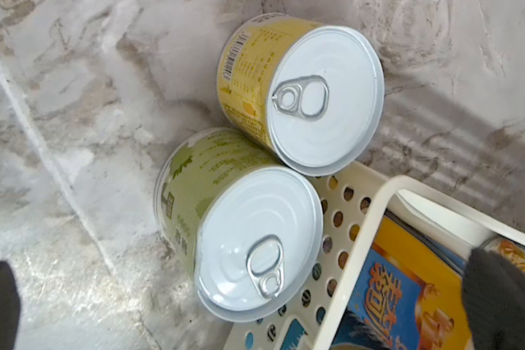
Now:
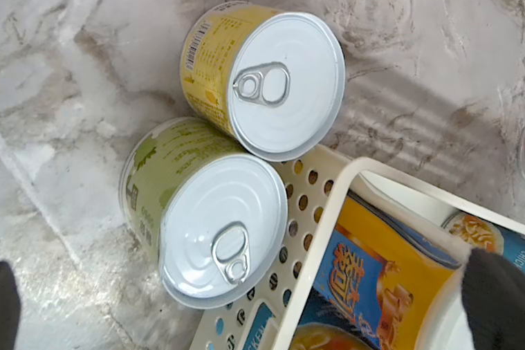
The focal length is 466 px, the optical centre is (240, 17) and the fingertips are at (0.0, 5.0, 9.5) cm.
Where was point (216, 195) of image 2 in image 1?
[253, 207]
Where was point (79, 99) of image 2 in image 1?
[118, 105]
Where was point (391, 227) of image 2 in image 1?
[431, 249]
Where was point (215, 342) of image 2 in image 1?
out of view
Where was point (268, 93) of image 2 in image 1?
[306, 106]
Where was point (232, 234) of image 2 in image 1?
[267, 248]
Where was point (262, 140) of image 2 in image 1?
[299, 153]
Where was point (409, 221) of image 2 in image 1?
[450, 244]
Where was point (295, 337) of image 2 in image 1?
out of view
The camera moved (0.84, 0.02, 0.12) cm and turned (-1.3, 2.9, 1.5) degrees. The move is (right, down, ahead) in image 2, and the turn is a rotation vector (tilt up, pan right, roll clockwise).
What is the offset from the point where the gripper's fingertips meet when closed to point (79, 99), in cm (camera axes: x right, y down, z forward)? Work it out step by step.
Match in image 1: (118, 105)
Lens distortion: small
With the camera's turn undone = (118, 105) rotated by (1.3, -2.9, -1.5) degrees = (95, 99)
Disparity in x = 95 - 79 = 16 px
Pixels from centre = 95 - 240 = -145 px
Depth = (focal length · move right - pixels from centre · move ahead) / disparity = (466 · 0.84 - (-145) · 0.12) / 16 = (391.44 - (-17.4)) / 16 = 408.84 / 16 = 25.6 cm
Right of the camera ≈ -8.8 cm
Down from the camera ≈ 4.2 cm
Offset = (right, down, depth) - fingertips = (-8.8, 4.2, 25.6) - (0.0, 5.0, 9.5) = (-8.8, -0.8, 16.1) cm
Is that point where the fingertips would close? no
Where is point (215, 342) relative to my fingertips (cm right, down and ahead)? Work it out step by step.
Match in image 1: out of view, so can't triangulate
Depth by eye ≈ 28.2 cm
Right of the camera ≈ -1.5 cm
Down from the camera ≈ 18.4 cm
Offset = (right, down, depth) - fingertips = (-1.5, 18.4, 28.2) - (0.0, 5.0, 9.5) = (-1.5, 13.4, 18.7) cm
Is that point where the fingertips would close? no
